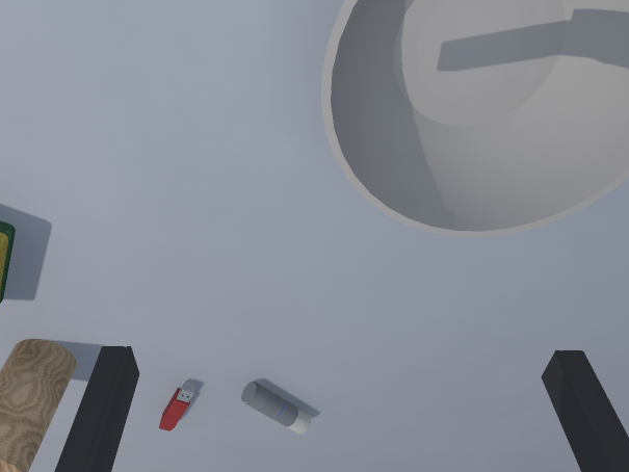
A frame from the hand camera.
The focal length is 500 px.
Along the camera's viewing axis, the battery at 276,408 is 32 centimetres out.
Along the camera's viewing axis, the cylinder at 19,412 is 26 centimetres out.
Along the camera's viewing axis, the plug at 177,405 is 32 centimetres out.
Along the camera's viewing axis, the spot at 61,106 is 20 centimetres out.
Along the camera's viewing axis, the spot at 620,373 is 31 centimetres out.
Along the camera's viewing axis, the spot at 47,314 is 28 centimetres out.
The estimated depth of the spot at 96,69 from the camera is 19 centimetres.
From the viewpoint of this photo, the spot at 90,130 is 21 centimetres away.
